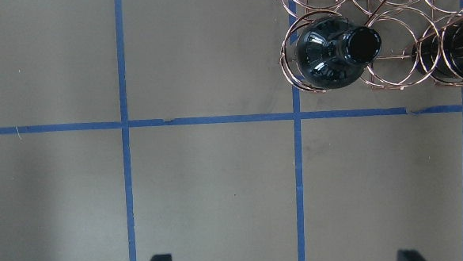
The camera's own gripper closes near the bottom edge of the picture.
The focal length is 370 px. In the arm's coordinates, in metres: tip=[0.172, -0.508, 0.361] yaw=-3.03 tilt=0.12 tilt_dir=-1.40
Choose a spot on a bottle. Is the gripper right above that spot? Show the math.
Bottle: pixel (326, 39)
Where the gripper would land: (266, 166)
Gap right in the picture ~ 0.054 m
Gap up in the picture ~ 0.135 m
Picture right, in the arm's axes = (cos(yaw), sin(yaw)) = (cos(-3.03), sin(-3.03)) = (-0.994, -0.111)
Picture up, in the arm's axes = (-sin(yaw), cos(yaw)) = (0.111, -0.994)
Move = gap right * picture right + gap up * picture up = 0.054 * (-0.994, -0.111) + 0.135 * (0.111, -0.994) = (-0.039, -0.140) m
Goal = tip + move = (0.172, -0.508) + (-0.039, -0.140) = (0.133, -0.648) m
Length of the move = sqrt((-0.039)**2 + (-0.140)**2) = 0.145 m
Lined up (within 0.02 m)? 0.145 >= 0.02, so no
